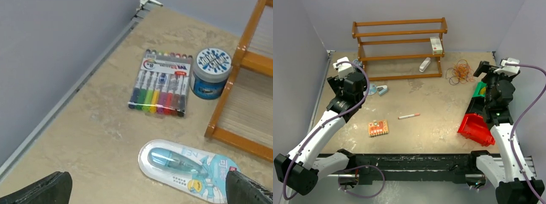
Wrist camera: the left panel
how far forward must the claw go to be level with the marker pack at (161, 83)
31.6 cm

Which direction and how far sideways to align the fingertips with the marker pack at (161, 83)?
Right: 0.8 cm

